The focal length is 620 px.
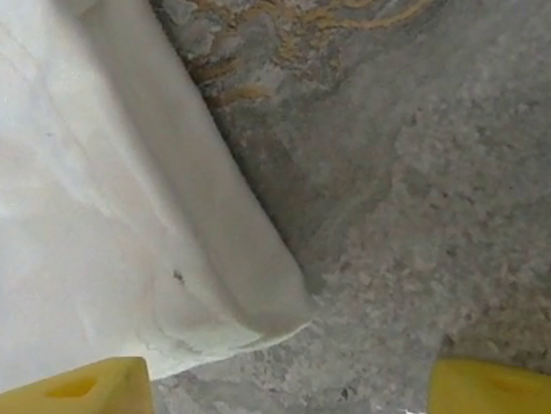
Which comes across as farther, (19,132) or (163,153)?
(19,132)

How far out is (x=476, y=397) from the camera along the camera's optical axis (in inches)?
3.04

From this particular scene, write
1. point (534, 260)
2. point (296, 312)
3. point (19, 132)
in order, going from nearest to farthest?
point (534, 260)
point (296, 312)
point (19, 132)

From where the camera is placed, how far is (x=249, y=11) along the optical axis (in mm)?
89

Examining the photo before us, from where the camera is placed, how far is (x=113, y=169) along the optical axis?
0.318 feet

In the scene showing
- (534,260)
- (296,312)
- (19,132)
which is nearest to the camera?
(534,260)

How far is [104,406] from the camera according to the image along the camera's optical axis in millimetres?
77

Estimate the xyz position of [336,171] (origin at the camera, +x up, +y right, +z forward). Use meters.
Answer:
(0.005, 0.009, 0.091)

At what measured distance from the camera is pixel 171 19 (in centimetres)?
9.8

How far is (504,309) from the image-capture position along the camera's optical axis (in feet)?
0.274

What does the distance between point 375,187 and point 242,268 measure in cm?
2.4

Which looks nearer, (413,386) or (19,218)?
(413,386)

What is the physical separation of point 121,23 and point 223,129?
2.4 cm

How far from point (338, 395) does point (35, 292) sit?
0.072 m

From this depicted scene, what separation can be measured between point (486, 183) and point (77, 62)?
0.062 metres

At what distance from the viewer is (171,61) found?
9.8 cm

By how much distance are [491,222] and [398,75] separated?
0.073 feet

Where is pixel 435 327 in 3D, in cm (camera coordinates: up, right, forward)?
(-1.7, 2.3, 9.0)

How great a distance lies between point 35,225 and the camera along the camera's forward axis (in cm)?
13.0

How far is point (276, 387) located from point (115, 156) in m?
0.050

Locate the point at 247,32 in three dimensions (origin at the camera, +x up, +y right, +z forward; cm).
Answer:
(2.6, -0.4, 9.1)

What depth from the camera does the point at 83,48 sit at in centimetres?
9.2

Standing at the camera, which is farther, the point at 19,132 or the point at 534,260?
the point at 19,132
